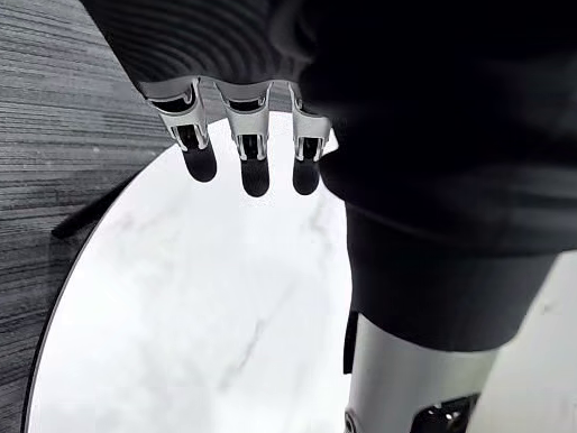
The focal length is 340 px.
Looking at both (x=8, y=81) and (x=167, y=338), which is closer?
(x=167, y=338)

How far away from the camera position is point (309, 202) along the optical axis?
46.4cm

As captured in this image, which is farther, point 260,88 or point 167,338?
point 167,338

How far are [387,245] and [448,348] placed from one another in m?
0.023

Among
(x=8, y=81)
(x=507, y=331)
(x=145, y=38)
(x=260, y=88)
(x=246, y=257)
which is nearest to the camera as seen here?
(x=507, y=331)

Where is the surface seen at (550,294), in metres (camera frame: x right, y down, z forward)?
(0.532, 0.158, 0.638)

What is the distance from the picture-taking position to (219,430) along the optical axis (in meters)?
0.326

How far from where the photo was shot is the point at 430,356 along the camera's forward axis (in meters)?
0.062

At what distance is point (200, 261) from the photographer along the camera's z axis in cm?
34.1

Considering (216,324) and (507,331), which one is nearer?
(507,331)

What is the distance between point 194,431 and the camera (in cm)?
30.8

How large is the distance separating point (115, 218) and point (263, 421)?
0.260 m

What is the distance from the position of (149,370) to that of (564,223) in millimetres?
313

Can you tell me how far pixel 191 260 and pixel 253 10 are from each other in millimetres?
295

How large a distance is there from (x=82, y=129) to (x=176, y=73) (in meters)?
0.702

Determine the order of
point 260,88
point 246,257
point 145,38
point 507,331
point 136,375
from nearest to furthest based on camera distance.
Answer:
point 507,331, point 145,38, point 260,88, point 136,375, point 246,257

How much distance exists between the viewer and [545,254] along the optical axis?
51 mm

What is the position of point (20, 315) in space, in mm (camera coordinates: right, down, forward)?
(-424, 160, 577)

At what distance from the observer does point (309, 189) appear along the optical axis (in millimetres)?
191

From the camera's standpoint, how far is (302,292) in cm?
43.5

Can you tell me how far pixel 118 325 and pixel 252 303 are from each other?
5.48 inches

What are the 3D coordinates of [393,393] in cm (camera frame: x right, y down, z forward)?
(2.3, 3.9, 7.0)

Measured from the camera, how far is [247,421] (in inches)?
13.80
